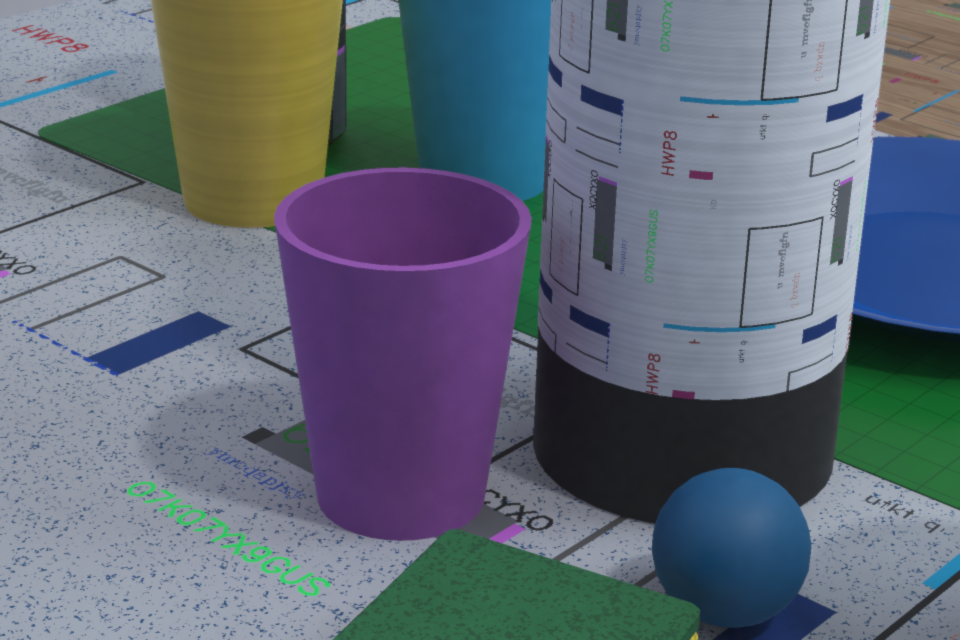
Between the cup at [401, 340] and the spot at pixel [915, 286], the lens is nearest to the cup at [401, 340].
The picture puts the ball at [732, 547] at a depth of 19 inches.
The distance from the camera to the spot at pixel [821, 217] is 20 inches.
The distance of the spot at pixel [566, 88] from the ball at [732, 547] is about 5 inches.
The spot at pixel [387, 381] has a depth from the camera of 20 inches.
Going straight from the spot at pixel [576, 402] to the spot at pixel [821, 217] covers 3 inches.
